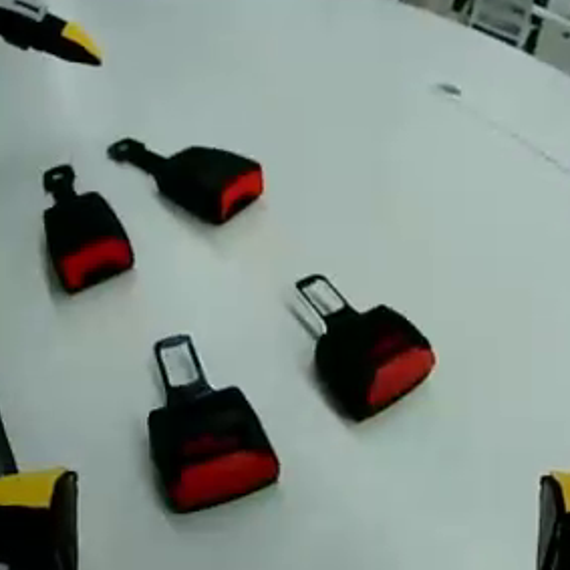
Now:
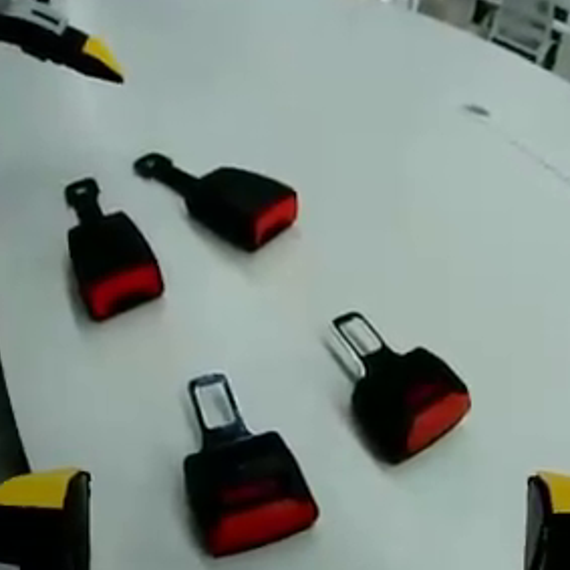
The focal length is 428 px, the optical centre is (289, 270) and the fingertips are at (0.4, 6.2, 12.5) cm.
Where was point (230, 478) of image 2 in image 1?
[191, 432]
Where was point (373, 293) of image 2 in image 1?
[339, 258]
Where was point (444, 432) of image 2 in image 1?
[408, 388]
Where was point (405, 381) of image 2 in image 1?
[368, 339]
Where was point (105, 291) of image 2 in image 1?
[78, 263]
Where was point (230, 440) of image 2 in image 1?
[192, 395]
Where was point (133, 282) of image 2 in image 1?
[105, 255]
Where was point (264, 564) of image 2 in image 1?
[228, 519]
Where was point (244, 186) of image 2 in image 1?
[212, 163]
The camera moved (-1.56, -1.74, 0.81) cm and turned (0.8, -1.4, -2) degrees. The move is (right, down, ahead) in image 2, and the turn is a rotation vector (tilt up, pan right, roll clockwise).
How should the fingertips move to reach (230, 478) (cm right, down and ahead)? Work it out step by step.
In image 1: (191, 432)
Lens distortion: too large to triangulate
Depth ~ 16.2 cm
Right of the camera ~ -2.5 cm
Down from the camera ~ 8.7 cm
Offset = (right, down, depth) - fingertips = (-2.5, 8.7, 16.2) - (0.4, 6.2, 12.5) = (-2.9, 2.5, 3.7) cm
Would closing now pinch that exact spot? no
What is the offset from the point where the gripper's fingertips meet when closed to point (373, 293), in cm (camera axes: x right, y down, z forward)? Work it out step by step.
In image 1: (339, 258)
Lens distortion: small
With the camera's turn undone = (339, 258) rotated by (-0.8, 1.4, 2) degrees = (350, 266)
Parallax in y = 266 - 293 = -27 px
Pixels from centre = 266 - 270 = -4 px
Depth = (focal length * move down - pixels from centre * move ahead) / parallax = (428 * (-1.74) - (-4) * 0.81) / (-27) = (-744.72 - (-3.24)) / (-27) = -741.48 / (-27) = 27.5 cm
Right of the camera = (x - centre x) * depth / focal length = (373 - 289) * 27.5 / 428 = 5.4 cm
Down from the camera = (y - centre y) * depth / focal length = (293 - 270) * 27.5 / 428 = 1.5 cm
Offset = (right, down, depth) - fingertips = (5.4, 1.5, 27.5) - (0.4, 6.2, 12.5) = (5.0, -4.7, 15.0) cm
Would closing now pinch that exact spot? no
